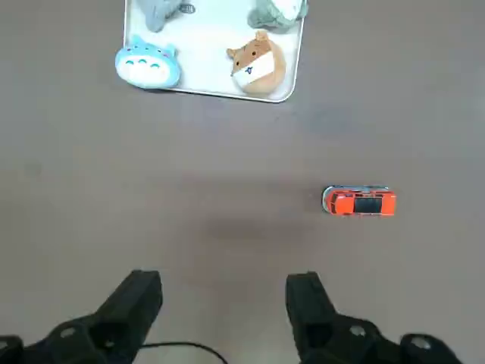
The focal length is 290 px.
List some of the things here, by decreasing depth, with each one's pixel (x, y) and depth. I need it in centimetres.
orange toy car: [337, 199], 51.5 cm
white tray: [201, 39], 51.3 cm
blue totoro plush toy: [142, 64], 46.9 cm
brown hamster plush toy: [259, 67], 45.4 cm

